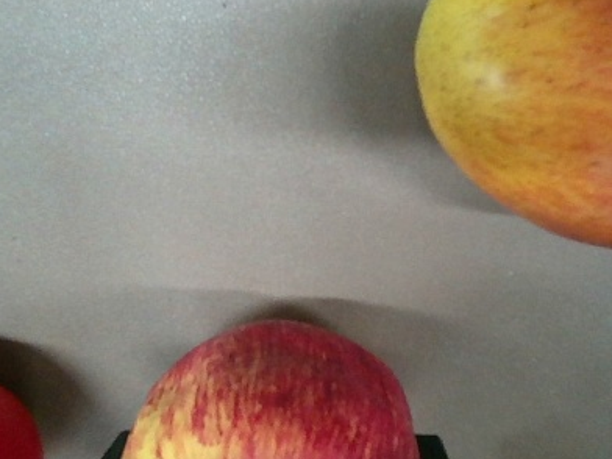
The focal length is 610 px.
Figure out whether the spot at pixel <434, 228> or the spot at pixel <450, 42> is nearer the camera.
spot at pixel <450, 42>
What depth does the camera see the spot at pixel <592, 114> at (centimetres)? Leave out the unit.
9.8
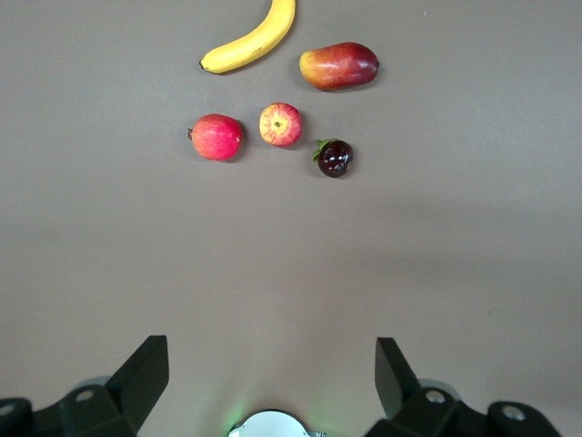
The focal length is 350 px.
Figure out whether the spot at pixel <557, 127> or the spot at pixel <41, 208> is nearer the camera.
spot at pixel <557, 127>
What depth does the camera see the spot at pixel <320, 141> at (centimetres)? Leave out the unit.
60.5
